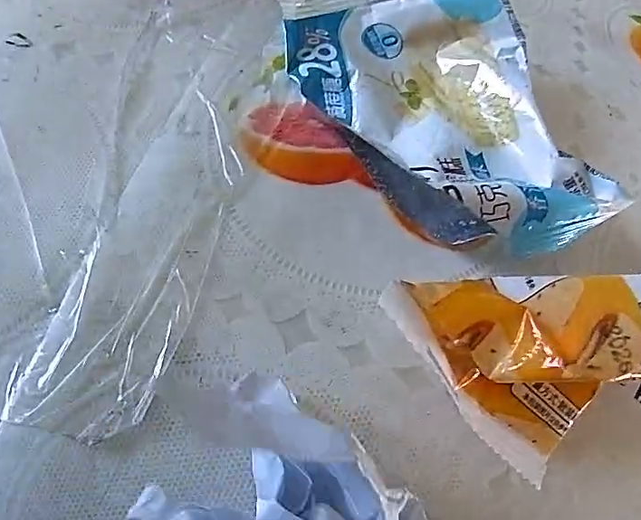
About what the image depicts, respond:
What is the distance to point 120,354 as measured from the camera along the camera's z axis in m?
0.136

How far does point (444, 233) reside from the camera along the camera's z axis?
0.521 feet

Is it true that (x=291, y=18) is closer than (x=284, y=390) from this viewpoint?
No

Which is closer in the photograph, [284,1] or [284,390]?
[284,390]

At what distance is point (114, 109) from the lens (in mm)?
168

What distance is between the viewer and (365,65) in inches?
6.89

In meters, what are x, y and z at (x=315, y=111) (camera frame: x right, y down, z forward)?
(0.000, -0.047, 0.173)

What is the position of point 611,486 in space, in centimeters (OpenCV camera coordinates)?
(8.9, 6.0, 14.0)

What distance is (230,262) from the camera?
0.494ft

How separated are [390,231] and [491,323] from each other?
0.162ft

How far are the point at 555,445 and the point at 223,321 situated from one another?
93mm

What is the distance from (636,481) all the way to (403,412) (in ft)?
0.264

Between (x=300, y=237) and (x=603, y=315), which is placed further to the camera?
(x=300, y=237)

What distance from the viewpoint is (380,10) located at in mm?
178

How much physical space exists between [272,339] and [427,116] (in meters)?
0.084

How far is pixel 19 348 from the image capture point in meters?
0.133

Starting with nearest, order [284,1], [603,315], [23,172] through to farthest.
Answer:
[603,315]
[23,172]
[284,1]

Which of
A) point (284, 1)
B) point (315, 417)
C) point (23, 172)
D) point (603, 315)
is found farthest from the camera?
point (284, 1)

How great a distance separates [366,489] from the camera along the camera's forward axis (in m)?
0.108

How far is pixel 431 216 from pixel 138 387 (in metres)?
0.092

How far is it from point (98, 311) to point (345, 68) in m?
0.106

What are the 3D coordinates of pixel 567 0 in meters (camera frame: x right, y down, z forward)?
(0.119, -0.129, 0.228)

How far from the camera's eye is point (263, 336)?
0.143 meters
